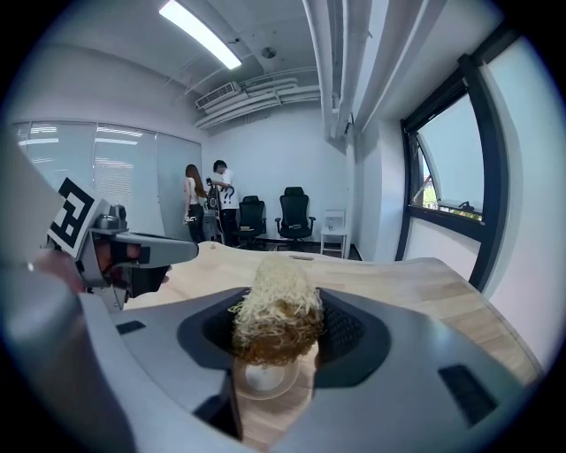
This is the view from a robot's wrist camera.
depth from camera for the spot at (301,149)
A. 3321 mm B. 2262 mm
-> B. 2262 mm
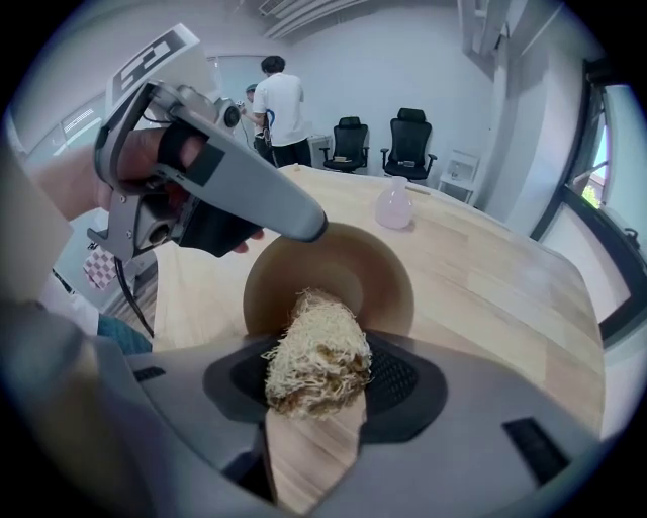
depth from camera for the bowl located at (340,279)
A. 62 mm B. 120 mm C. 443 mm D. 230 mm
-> B. 120 mm
